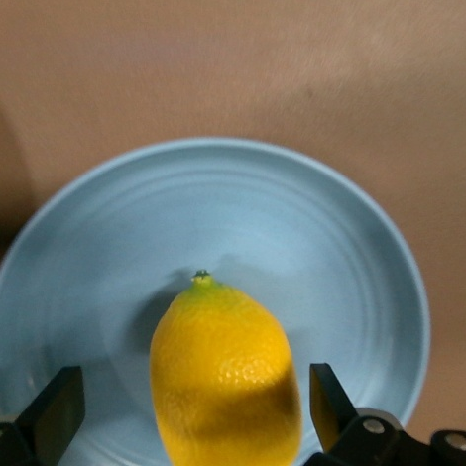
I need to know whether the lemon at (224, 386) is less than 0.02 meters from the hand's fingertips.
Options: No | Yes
No
